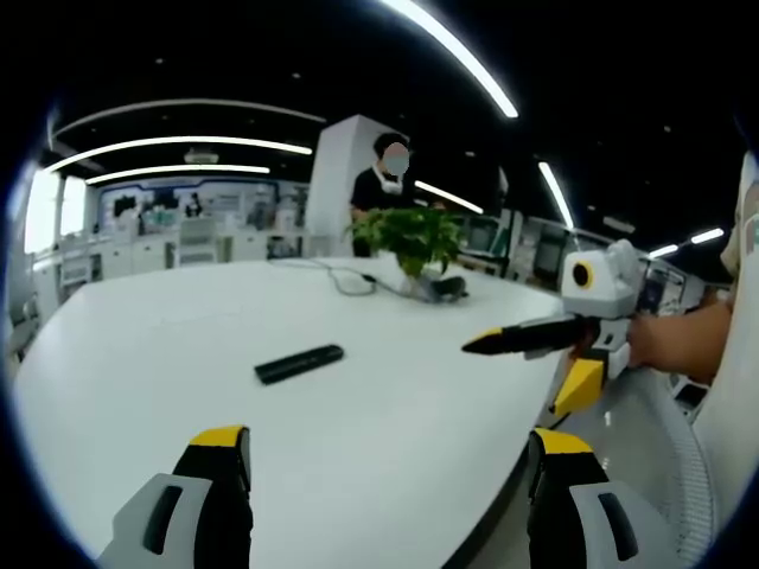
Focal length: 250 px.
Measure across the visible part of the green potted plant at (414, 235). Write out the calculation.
Real size ~ 29.5 cm
Edge pixels: (381, 210), (450, 262)
Size in pixels = sqrt((450 - 381)**2 + (262 - 210)**2) = 86 px
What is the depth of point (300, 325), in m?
0.500
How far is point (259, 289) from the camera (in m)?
0.673
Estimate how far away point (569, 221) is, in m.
3.333
